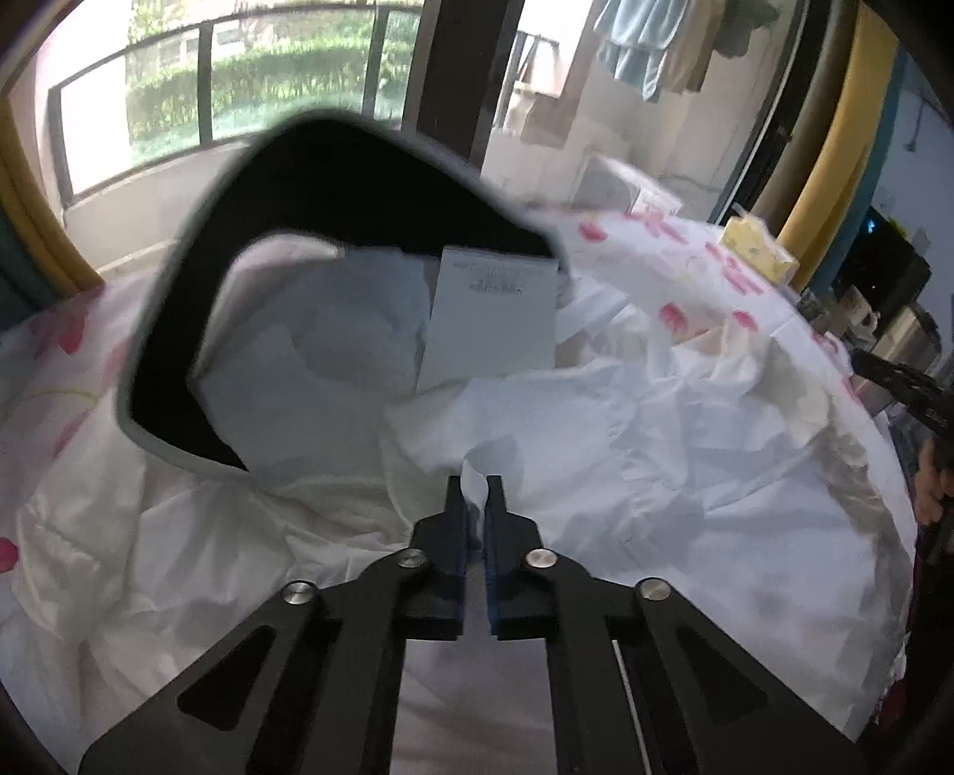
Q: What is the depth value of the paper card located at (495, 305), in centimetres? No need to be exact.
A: 16cm
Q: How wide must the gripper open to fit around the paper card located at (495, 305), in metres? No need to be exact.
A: 0.06m
